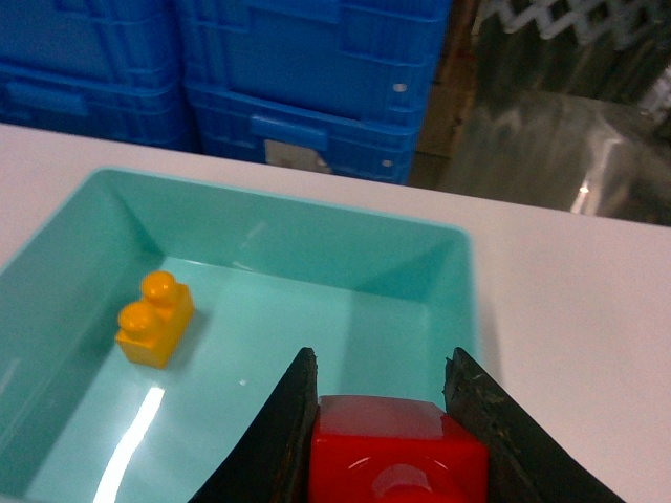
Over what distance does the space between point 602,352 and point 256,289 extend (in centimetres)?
33.4

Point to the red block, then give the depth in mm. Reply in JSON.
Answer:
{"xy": [398, 452], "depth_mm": 71}

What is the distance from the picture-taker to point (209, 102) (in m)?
0.567

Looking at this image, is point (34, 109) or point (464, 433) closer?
point (464, 433)

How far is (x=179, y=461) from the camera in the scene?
30.0 cm

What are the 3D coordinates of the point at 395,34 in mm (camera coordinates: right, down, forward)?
(59, -244, 448)

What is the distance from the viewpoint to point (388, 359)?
14.45 inches

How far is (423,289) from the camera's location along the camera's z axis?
39.3 cm

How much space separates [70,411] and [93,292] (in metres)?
0.097

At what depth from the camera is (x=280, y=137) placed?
0.565m

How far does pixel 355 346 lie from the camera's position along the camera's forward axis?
37.3cm

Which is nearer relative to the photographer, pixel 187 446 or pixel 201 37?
pixel 187 446

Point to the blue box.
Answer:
[316,241]

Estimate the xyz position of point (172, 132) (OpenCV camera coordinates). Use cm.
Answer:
(-23.7, -18.2, 59.1)

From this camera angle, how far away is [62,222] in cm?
31.6

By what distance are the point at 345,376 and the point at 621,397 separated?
245 millimetres

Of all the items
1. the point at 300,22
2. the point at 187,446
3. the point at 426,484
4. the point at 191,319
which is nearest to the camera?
the point at 426,484

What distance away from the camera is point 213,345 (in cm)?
36.0

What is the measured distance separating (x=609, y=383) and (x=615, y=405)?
2.1 cm
